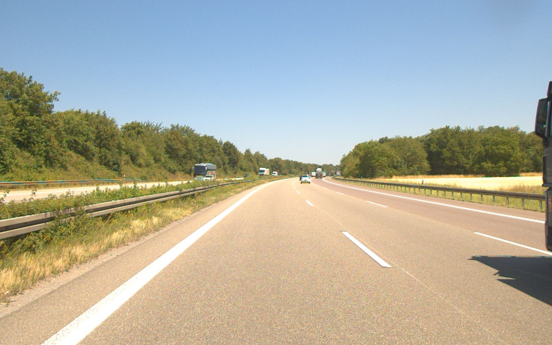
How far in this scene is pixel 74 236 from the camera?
449 inches

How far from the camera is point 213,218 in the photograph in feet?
63.6

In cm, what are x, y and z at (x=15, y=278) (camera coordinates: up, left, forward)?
(-140, 361, 774)

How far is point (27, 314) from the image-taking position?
6083 millimetres

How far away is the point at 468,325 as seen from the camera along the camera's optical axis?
5.71m

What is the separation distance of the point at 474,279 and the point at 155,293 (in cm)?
463

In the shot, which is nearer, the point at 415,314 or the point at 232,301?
the point at 415,314

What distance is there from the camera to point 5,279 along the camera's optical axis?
7418 mm

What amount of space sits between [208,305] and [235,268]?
2512 mm

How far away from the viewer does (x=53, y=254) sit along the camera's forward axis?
9.85m

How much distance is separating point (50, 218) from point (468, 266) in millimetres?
7973

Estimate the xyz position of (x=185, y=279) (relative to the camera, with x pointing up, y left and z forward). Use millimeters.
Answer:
(-1475, 1314, 8052)

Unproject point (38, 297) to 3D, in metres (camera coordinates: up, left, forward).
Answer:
(-1.48, 2.96, 6.94)

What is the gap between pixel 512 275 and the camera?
858 cm

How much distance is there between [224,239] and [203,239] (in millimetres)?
496

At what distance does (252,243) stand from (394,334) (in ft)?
23.5

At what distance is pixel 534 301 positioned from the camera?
6824 mm

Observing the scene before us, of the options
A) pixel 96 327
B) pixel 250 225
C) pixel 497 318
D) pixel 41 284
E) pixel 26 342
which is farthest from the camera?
pixel 250 225

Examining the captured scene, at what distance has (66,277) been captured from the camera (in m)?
8.39

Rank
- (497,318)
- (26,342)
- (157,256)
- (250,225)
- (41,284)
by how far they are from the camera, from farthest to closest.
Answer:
1. (250,225)
2. (157,256)
3. (41,284)
4. (497,318)
5. (26,342)

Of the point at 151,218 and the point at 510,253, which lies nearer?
the point at 510,253

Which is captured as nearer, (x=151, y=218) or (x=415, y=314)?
(x=415, y=314)

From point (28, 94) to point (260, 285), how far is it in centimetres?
7020
